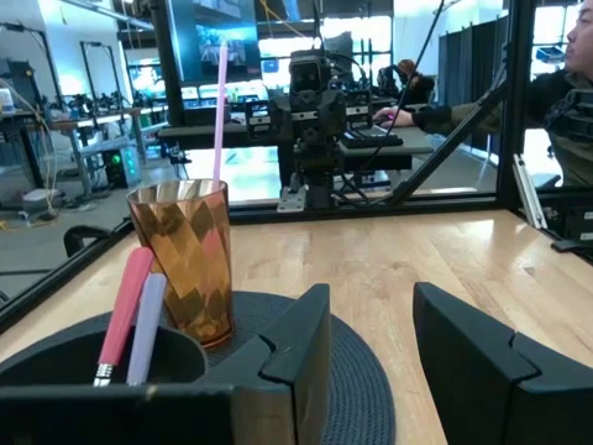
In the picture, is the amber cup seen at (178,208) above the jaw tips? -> yes
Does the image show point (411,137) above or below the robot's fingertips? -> above
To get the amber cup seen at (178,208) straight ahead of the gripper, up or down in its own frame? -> down
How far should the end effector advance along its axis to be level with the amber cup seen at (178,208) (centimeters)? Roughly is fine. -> 23cm
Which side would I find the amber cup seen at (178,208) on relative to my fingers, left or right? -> left
